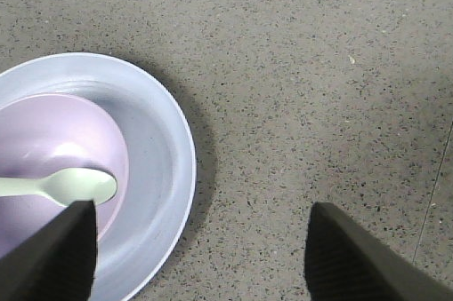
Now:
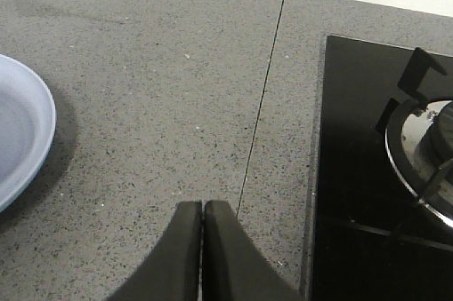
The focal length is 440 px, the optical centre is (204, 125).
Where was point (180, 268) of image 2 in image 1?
on the gripper
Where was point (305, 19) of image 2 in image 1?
out of view
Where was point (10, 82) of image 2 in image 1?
[147, 100]
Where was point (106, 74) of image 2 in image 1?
[248, 81]
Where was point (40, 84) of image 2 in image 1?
[179, 114]
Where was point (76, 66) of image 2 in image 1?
[215, 67]
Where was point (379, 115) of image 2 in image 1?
out of view
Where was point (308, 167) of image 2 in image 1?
out of view
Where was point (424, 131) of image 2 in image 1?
out of view
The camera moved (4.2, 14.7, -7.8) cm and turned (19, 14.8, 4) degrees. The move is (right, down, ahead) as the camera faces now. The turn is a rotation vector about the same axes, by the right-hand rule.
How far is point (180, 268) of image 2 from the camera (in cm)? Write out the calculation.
Match in image 1: it moves with the camera, so can't triangulate
Estimated depth ≈ 8.2 cm
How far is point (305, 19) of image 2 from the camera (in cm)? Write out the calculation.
Match in image 1: out of view, so can't triangulate
Estimated depth ≈ 56.8 cm
